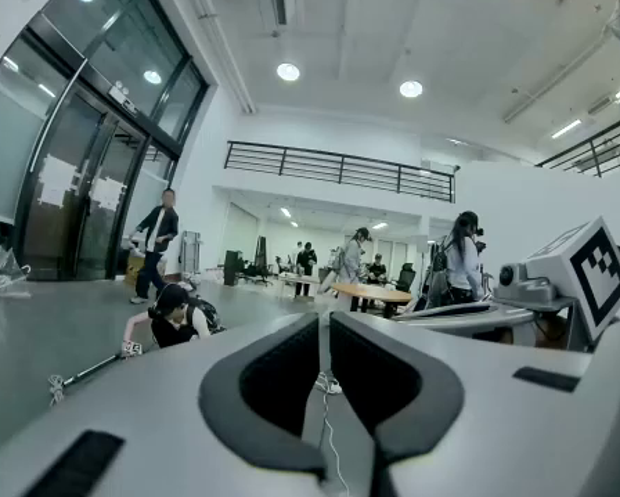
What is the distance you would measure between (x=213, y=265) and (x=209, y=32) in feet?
18.94

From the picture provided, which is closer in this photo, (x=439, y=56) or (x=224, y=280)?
(x=439, y=56)

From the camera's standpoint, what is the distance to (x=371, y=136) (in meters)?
5.02

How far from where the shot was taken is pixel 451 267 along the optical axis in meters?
1.63

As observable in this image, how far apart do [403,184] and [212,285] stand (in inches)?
214.82

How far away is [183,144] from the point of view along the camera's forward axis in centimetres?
380.2

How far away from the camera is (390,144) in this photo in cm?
498.2

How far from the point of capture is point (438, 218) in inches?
183.39

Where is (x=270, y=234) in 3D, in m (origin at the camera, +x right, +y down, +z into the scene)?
(-1.632, -0.552, 8.575)

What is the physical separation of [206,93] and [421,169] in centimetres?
580.3

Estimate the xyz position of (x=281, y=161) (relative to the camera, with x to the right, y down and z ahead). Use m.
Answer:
(-0.751, -2.215, 5.008)

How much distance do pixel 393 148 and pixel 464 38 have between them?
332.5cm

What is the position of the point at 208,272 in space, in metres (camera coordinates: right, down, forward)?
(-2.826, 0.712, 5.620)

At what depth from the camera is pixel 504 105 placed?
3.88 meters

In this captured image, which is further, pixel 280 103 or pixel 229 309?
pixel 280 103

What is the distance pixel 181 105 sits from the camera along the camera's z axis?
3487mm

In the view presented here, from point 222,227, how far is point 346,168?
4.00m

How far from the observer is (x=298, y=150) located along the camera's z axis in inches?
195.54

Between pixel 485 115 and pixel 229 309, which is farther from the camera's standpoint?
pixel 485 115

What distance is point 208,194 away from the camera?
488.8cm

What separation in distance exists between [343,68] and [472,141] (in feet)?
14.38
